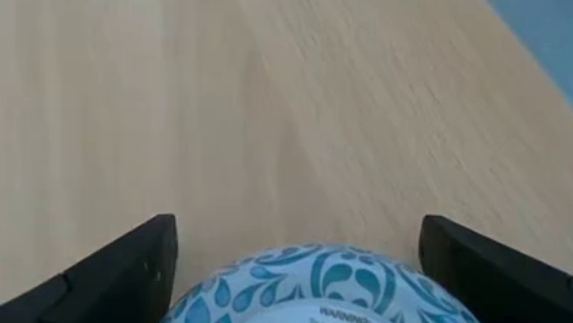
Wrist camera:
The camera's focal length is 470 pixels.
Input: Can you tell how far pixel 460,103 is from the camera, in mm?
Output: About 138 millimeters.
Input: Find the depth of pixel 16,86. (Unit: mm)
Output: About 135 millimeters.
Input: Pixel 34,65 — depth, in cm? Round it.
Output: About 14 centimeters.
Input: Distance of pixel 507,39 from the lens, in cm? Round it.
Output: About 15 centimeters.
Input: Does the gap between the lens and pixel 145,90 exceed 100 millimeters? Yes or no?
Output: Yes.
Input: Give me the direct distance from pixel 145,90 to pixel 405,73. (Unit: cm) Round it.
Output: About 8 centimeters.
